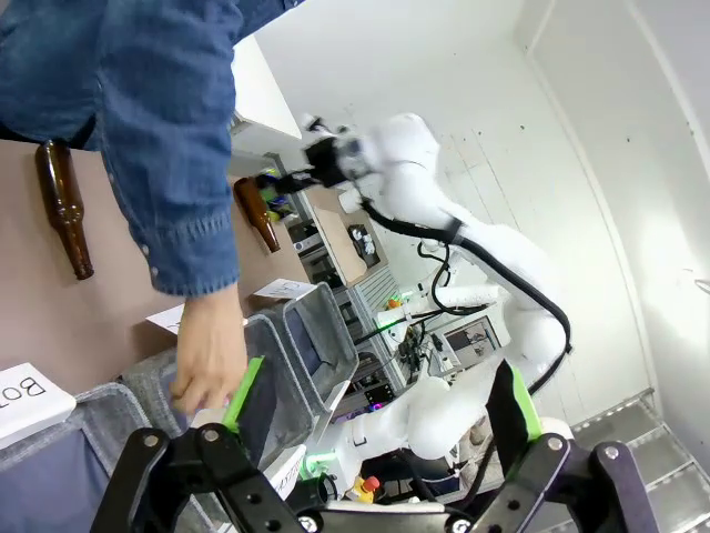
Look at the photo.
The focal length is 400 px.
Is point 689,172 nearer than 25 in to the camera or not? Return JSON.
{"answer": false}
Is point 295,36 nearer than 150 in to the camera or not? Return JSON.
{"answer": true}
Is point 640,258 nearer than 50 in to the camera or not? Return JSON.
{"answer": false}
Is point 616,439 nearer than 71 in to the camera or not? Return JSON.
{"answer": false}
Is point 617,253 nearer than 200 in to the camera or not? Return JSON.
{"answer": true}
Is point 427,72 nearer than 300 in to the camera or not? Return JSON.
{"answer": true}
